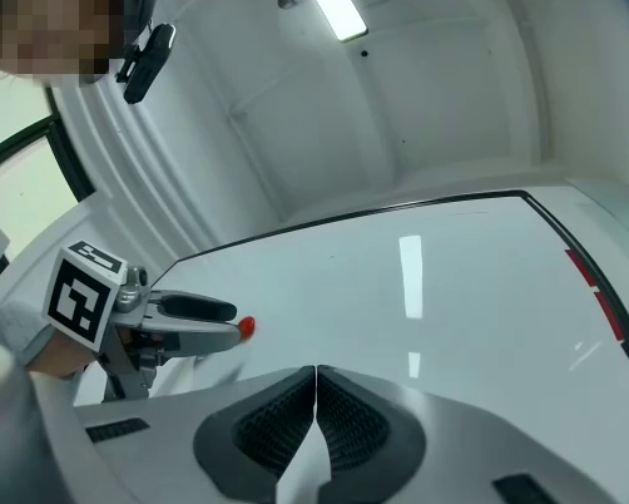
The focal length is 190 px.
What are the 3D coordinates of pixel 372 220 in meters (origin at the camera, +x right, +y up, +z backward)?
(0.109, 0.061, -0.348)

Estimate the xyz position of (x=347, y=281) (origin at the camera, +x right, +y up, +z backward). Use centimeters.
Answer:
(4.3, -3.7, -23.8)

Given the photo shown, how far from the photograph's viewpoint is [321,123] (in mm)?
1737

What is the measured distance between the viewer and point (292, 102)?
1.673 meters

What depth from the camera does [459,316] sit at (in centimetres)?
13.9

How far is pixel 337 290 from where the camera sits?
9.12 inches

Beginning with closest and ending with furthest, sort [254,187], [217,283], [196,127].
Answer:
[217,283], [196,127], [254,187]

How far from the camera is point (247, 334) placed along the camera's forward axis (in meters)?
0.218

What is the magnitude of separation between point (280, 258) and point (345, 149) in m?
1.848

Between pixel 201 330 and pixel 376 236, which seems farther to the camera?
pixel 376 236

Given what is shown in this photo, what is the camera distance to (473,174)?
1.436m

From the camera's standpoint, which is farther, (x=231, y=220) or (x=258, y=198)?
(x=258, y=198)

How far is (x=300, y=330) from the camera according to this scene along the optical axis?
0.201 meters

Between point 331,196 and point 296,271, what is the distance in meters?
2.038

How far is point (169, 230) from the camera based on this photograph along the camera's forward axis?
1.257 metres

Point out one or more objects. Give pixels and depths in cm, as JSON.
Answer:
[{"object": "magnet", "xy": [248, 325], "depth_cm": 22.0}]

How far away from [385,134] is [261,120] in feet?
4.279

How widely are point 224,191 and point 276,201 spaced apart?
2.256 feet
